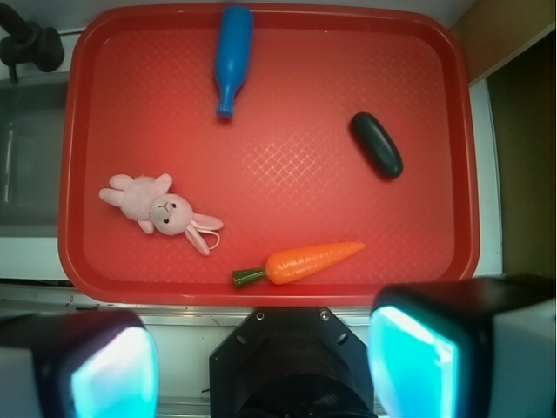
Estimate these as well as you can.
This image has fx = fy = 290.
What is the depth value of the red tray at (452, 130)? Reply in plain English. The camera is separated from the red tray at (452, 130) by 290 millimeters.
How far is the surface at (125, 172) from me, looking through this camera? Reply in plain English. In this image, the depth of the surface at (125, 172) is roughly 290 millimeters.
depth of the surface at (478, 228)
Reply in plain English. The range from the camera to the surface at (478, 228) is 275 millimeters.
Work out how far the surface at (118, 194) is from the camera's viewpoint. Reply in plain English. The surface at (118, 194) has a depth from the camera of 267 millimeters.
